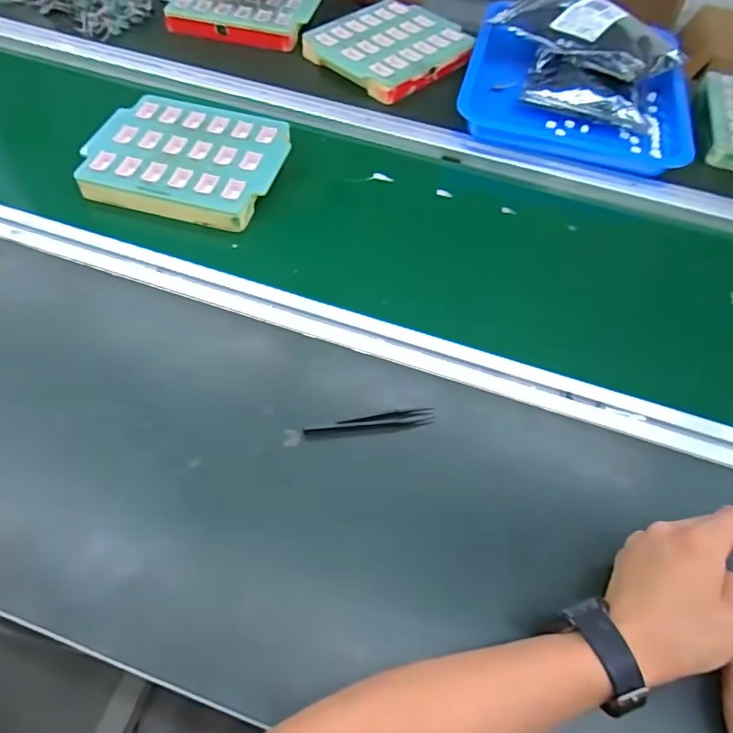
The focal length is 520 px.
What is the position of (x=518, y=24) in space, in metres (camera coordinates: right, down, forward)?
(0.224, -0.505, 0.773)

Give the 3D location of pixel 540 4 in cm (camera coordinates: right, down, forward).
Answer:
(25.8, -53.7, 77.8)

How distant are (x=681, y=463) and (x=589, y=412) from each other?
0.083 metres

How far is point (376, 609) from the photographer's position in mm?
389

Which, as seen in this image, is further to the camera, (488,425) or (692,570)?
(488,425)

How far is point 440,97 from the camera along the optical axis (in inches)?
29.92

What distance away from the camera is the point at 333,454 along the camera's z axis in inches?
17.17

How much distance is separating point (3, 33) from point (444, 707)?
101.5 cm

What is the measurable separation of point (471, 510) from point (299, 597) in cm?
15.5

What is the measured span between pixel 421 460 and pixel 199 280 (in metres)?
0.298

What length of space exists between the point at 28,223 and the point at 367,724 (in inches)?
23.47

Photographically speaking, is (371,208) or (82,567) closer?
(82,567)

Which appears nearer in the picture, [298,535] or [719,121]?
[298,535]

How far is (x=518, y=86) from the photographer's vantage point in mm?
764

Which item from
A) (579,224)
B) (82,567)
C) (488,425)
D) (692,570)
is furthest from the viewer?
(579,224)

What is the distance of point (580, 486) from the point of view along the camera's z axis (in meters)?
0.439

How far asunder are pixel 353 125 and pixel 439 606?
0.610m

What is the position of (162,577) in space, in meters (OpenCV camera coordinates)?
(-0.149, 0.154, 0.378)

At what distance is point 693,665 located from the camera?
12.34 inches

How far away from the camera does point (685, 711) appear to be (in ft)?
1.167

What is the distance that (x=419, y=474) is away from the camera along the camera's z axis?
44.0 cm

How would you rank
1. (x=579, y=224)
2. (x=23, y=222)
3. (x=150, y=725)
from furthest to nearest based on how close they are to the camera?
(x=150, y=725) → (x=579, y=224) → (x=23, y=222)

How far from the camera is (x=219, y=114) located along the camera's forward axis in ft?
2.169
